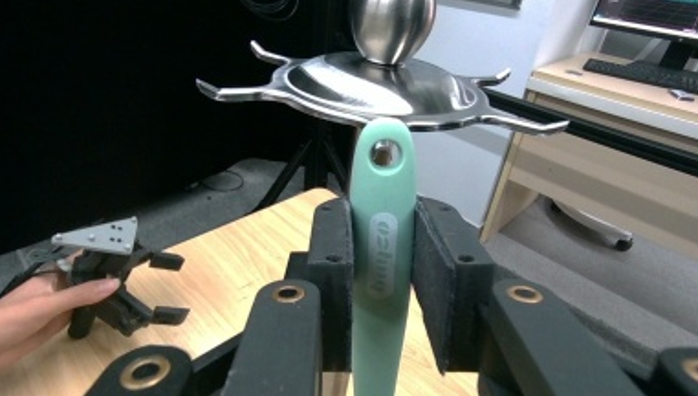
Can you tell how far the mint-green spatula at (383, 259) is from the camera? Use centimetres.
10.6 cm
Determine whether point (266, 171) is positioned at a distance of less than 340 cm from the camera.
Yes
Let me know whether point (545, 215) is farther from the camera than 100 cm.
Yes
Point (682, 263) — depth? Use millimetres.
1752 mm
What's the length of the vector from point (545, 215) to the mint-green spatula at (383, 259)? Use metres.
2.120 m
